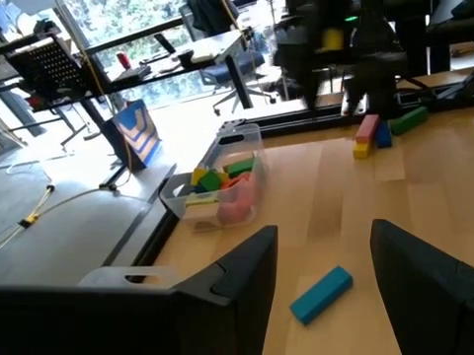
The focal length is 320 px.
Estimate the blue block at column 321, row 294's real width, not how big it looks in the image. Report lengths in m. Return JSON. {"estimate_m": 0.029}
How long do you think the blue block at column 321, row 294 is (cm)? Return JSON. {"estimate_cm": 7.7}
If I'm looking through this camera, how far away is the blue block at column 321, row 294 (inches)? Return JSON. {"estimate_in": 14.0}
